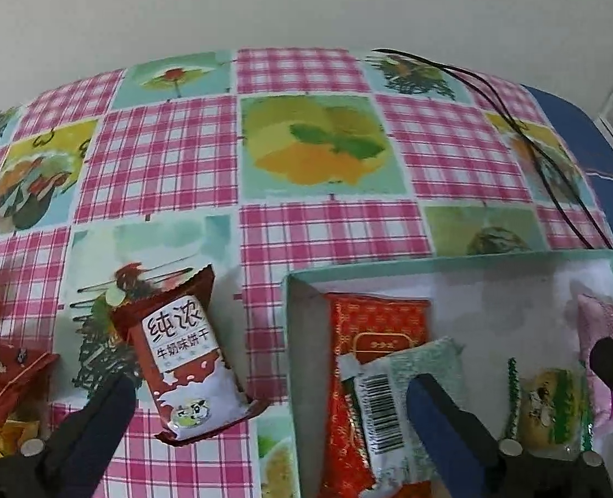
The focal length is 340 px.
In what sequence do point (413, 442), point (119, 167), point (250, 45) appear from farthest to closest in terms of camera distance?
point (250, 45) → point (119, 167) → point (413, 442)

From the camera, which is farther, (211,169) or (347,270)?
(211,169)

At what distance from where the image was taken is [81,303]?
0.175 meters

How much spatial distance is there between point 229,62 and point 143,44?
10.3 cm

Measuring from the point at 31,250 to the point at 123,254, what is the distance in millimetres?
85

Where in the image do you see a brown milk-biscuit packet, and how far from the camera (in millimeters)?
(188, 360), 143 millimeters

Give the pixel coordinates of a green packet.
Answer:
(413, 376)

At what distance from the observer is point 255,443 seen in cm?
14.8

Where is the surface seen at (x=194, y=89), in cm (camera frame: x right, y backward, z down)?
(-9.9, -27.7, -15.1)

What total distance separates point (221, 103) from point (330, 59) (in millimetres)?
133

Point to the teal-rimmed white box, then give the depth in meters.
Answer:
[435, 267], 0.180 meters

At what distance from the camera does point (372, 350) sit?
6.45 inches

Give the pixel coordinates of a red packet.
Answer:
(374, 327)

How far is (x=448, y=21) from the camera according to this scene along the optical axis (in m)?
0.310

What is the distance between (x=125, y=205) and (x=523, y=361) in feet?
0.946

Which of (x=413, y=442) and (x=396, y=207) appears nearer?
(x=413, y=442)

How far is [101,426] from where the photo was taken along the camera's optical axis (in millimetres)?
71

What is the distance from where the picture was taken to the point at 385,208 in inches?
8.92

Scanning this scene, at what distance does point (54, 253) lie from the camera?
18.9cm

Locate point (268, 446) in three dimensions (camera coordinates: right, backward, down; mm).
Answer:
(-17, -148, 98)

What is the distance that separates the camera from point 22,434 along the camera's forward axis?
4.49 inches
